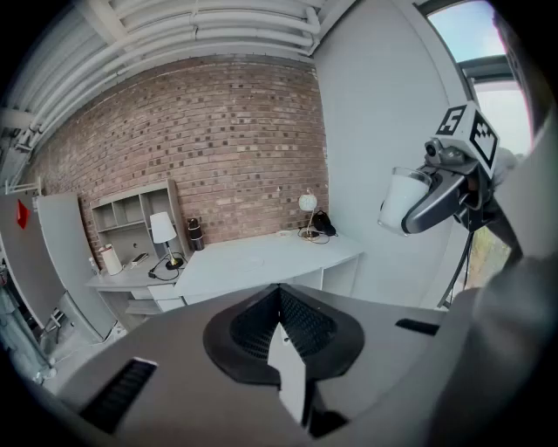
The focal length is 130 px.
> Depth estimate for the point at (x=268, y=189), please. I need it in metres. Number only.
1.096
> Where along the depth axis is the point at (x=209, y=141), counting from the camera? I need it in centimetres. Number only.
85.8
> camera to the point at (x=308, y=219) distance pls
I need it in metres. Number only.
1.287
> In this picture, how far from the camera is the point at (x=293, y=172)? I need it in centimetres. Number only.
112.7
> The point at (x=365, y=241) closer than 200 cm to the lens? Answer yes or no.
Yes.
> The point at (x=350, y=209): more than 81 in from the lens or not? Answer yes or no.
No.
